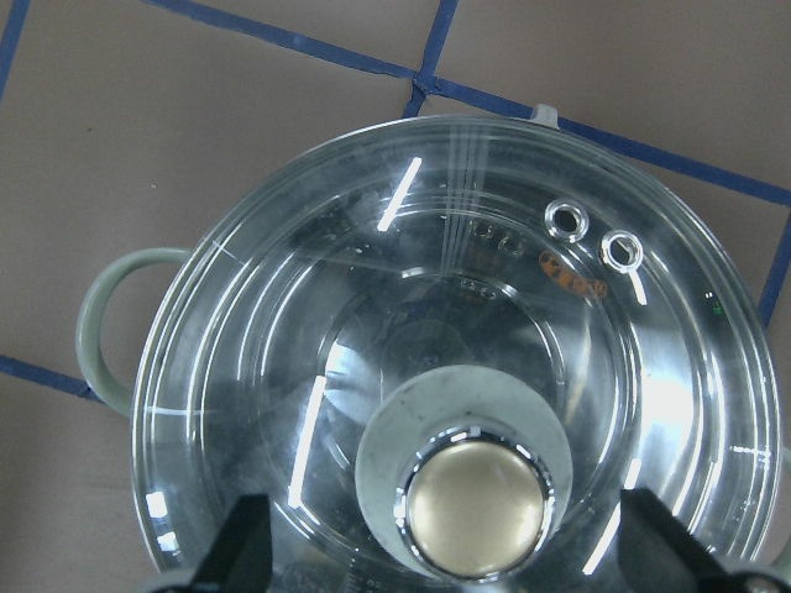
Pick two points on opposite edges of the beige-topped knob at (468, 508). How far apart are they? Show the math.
True size ~ 3.8 cm
Opposite edges: (407, 508), (544, 508)
Size in the image = 544 - 407 = 137 px
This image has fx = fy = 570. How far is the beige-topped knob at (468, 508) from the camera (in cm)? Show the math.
Distance from the camera = focal length * true size / size in the image = 570 * 3.8 / 137 = 15.8 cm
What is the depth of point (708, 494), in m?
0.226
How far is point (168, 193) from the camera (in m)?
0.348
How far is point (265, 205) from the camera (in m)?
0.214
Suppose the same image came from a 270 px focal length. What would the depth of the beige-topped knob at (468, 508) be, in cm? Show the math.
Distance from the camera = focal length * true size / size in the image = 270 * 3.8 / 137 = 7.5 cm
